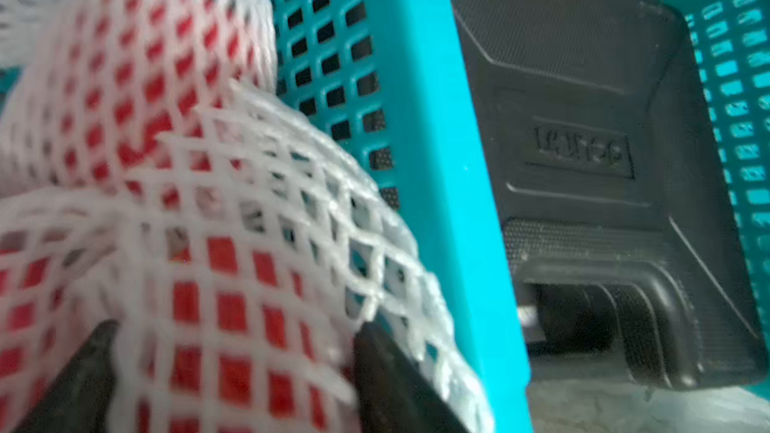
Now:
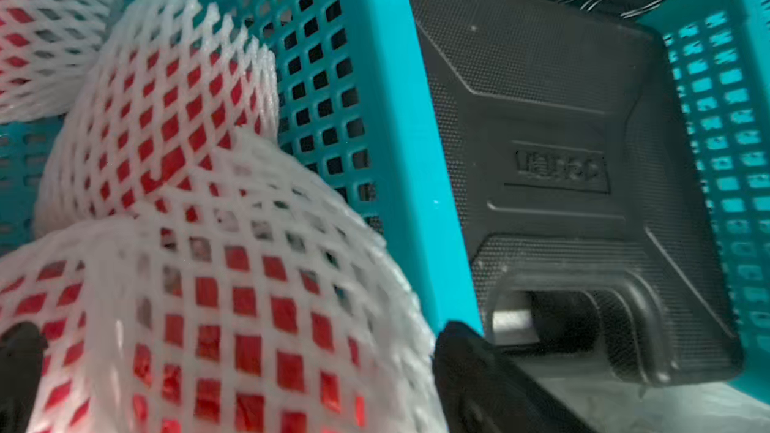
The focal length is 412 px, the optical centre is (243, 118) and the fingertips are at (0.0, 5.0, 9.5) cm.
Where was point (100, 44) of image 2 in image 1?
out of view
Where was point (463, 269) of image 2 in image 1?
[498, 250]
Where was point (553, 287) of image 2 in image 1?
[570, 279]
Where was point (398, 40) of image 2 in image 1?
out of view
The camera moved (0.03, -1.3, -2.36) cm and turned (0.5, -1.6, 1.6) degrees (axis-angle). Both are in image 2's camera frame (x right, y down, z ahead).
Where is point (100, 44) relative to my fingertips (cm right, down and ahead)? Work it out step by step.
Match in image 1: out of view, so can't triangulate
Depth ~ 16.7 cm
Right of the camera ~ -5.8 cm
Down from the camera ~ -2.8 cm
Offset = (right, down, depth) - fingertips = (-5.8, -2.8, 16.7) - (0.0, 5.0, 9.5) = (-5.8, -7.8, 7.2) cm
Between the fingers? no
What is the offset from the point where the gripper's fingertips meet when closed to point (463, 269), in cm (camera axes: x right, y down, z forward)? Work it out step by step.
Match in image 1: (498, 250)
Lens distortion: small
Without the rotation = (498, 250) rotated by (-0.5, 1.6, -1.6) degrees = (519, 249)
Disparity in x = 519 - 463 = 56 px
Pixels from centre = 519 - 243 = 276 px
Depth = (focal length * move right - pixels from centre * move ahead) / disparity = (412 * 0.03 - 276 * (-2.36)) / 56 = (12.36 - (-651.36)) / 56 = 663.72 / 56 = 11.9 cm
Right of the camera ~ 6.4 cm
Down from the camera ~ 4.1 cm
Offset = (right, down, depth) - fingertips = (6.4, 4.1, 11.9) - (0.0, 5.0, 9.5) = (6.4, -0.9, 2.4) cm
Between the fingers? no
